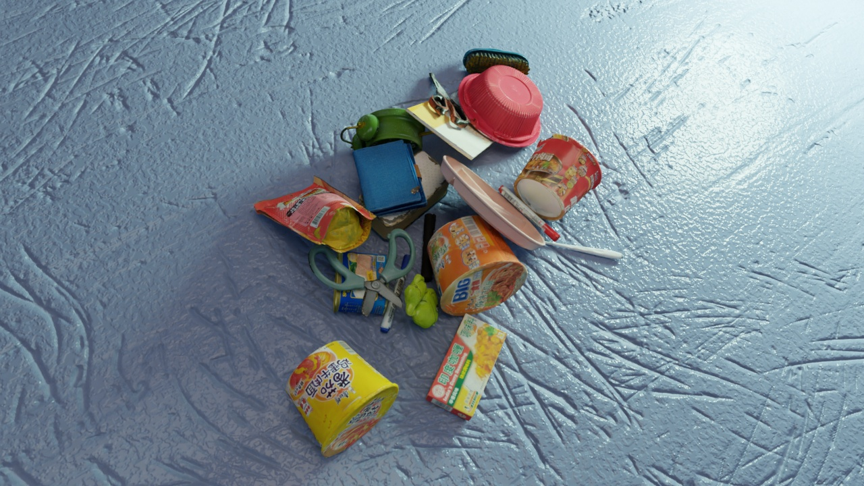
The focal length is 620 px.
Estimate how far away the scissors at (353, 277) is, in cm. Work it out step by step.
Opposite edges: (313, 273), (416, 251)
Actual span parallel to the image plane ≈ 16.7 cm
Span in pixels = √((416 − 313)² + (273 − 251)²) = 105 px
Distance = focal length × actual span / span in pixels = 620 × 16.7 / 105 = 98.6 cm
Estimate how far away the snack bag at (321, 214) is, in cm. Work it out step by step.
Opposite edges: (266, 200), (355, 248)
Actual span parallel to the image plane ≈ 16.6 cm
Span in pixels = √((355 − 266)² + (248 − 200)²) = 101 px
Distance = focal length × actual span / span in pixels = 620 × 16.6 / 101 = 101.9 cm
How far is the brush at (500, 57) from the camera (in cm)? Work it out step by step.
Opposite edges: (462, 61), (528, 61)
Actual span parallel to the image plane ≈ 14.0 cm
Span in pixels = 528 − 462 = 66 px
Distance = focal length × actual span / span in pixels = 620 × 14.0 / 66 = 131.5 cm
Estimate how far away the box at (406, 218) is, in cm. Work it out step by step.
Opposite edges: (434, 160), (385, 239)
Actual span parallel to the image plane ≈ 16.8 cm
Span in pixels = √((434 − 385)² + (239 − 160)²) = 93 px
Distance = focal length × actual span / span in pixels = 620 × 16.8 / 93 = 112.0 cm
